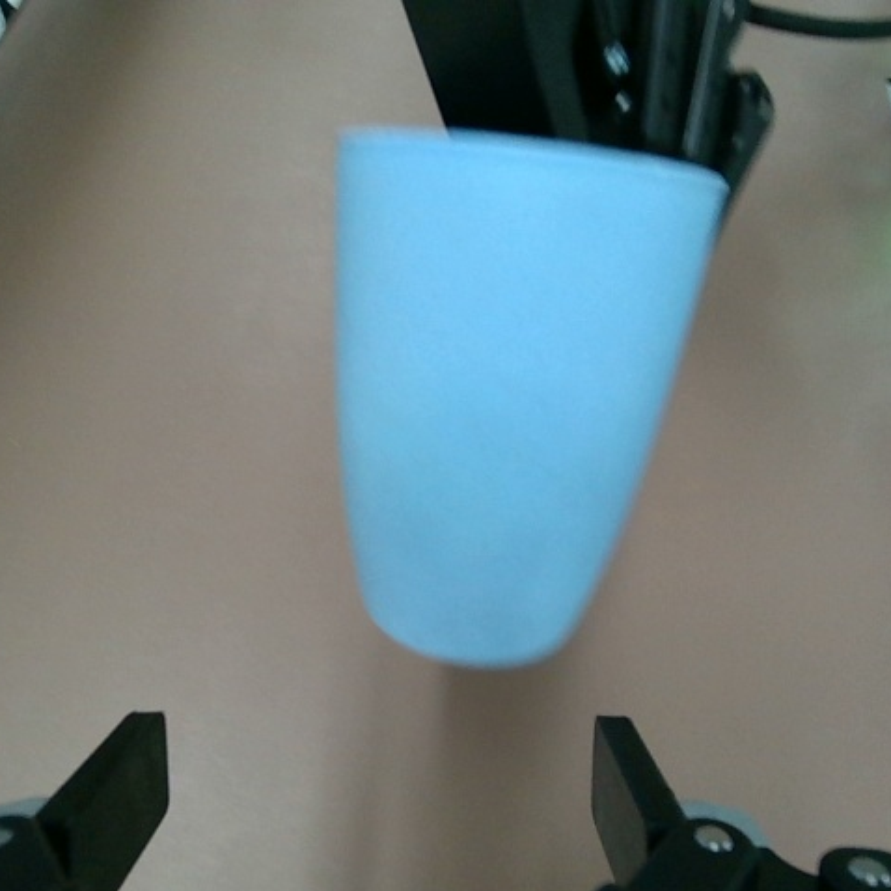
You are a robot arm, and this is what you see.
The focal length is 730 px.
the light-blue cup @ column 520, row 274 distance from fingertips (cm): 10.7
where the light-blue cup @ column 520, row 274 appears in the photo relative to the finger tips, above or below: above
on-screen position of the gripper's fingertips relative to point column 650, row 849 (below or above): above
